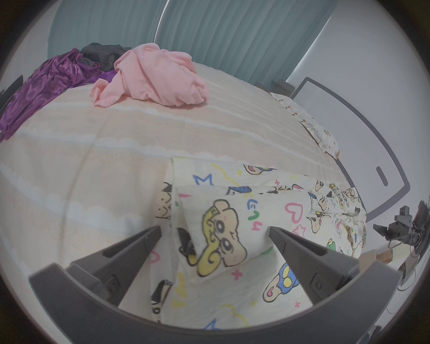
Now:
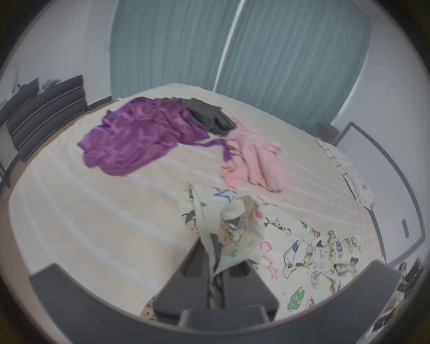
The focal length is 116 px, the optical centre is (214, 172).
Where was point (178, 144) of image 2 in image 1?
[67, 89]
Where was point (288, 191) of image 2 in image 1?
[206, 110]
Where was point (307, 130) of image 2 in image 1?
[260, 87]
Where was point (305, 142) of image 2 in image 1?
[253, 90]
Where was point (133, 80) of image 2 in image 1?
out of view
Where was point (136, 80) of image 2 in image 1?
out of view
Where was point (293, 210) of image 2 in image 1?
[211, 128]
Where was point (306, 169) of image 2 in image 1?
[247, 102]
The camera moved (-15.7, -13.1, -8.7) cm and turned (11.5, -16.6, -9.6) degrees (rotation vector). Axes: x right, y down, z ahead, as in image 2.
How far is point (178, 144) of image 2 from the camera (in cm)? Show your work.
Same point in image 1: (67, 89)
Lens distortion: too large to triangulate
Depth by eye ≈ 32.0 cm
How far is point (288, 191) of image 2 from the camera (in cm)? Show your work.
Same point in image 1: (206, 110)
Lens distortion: too large to triangulate
Depth by eye ≈ 30.9 cm
